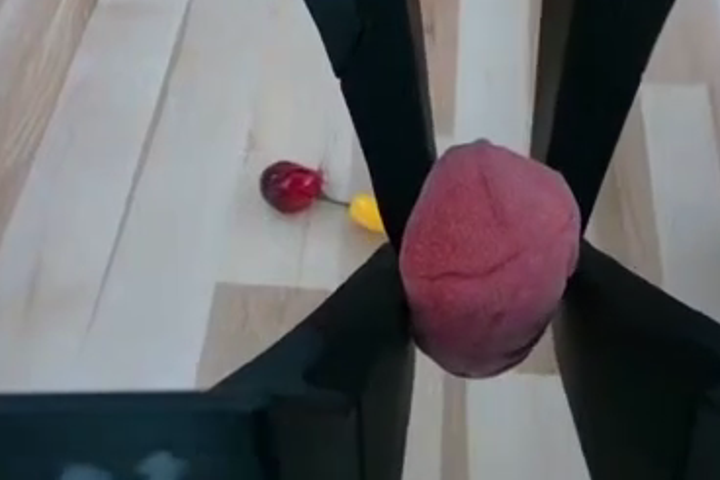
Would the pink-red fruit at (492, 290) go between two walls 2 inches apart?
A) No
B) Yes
B
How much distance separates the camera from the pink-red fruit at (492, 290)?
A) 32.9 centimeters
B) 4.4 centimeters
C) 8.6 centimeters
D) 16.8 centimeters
C
